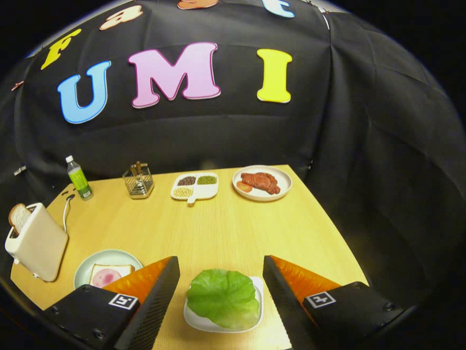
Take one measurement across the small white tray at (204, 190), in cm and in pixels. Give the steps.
Real span ~ 16.0 cm
Edges: (171, 190), (218, 186)
Span in pixels = sqrt((218 - 171)**2 + (190 - 186)**2) = 47 px
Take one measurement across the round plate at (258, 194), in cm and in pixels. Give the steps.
Real span ~ 19.9 cm
Edges: (232, 183), (291, 183)
Span in pixels = 291 - 232 = 59 px
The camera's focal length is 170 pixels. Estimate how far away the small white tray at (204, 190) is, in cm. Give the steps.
Distance = focal length * real span / span in pixels = 170 * 16.0 / 47 = 57.9 cm
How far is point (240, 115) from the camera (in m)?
0.66
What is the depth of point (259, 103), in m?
0.64
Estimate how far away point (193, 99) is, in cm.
59.2
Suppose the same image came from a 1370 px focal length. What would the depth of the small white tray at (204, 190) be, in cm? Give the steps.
Distance = focal length * real span / span in pixels = 1370 * 16.0 / 47 = 466.4 cm
